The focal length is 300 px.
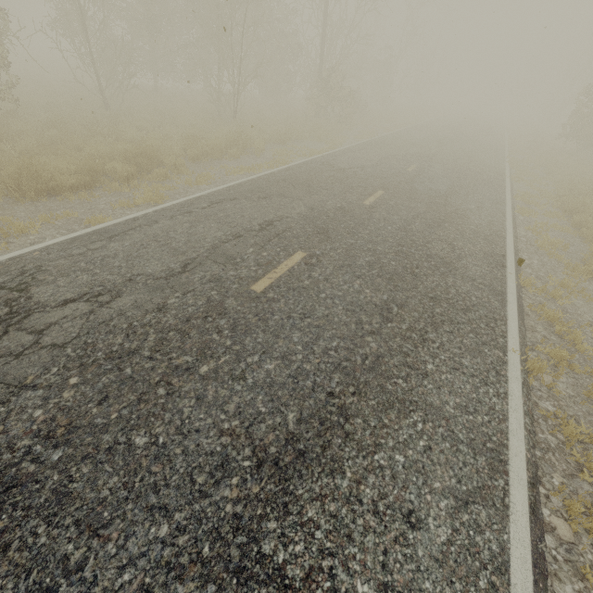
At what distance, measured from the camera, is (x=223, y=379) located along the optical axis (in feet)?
10.5

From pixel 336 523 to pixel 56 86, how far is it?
2678cm

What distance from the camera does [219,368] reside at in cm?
330

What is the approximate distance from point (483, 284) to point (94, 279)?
21.5 ft

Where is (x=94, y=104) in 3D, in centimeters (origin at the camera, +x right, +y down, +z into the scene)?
(-1043, -990, 1527)

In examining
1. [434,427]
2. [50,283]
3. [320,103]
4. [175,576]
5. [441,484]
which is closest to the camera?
[175,576]

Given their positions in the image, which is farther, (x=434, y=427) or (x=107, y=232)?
(x=107, y=232)

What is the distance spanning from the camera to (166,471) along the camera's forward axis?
2443 mm

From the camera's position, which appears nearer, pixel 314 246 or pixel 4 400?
pixel 4 400

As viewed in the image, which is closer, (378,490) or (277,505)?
(277,505)

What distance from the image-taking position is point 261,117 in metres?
17.6

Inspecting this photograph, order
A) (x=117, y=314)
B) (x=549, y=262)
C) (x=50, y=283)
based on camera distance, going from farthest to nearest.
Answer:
(x=549, y=262) > (x=50, y=283) > (x=117, y=314)

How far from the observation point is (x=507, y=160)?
54.6 feet

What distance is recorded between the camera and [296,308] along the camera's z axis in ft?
14.0

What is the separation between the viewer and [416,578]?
84.5 inches

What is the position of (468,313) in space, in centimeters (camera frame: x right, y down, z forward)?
(276, 28, 477)

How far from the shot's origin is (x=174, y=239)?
549 centimetres

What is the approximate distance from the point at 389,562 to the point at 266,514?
3.18 feet

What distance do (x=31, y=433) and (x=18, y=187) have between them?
677 cm

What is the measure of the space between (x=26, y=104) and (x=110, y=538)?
19050 millimetres

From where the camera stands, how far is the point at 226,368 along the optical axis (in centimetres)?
331

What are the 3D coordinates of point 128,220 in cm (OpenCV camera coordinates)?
(-341, -153, 601)
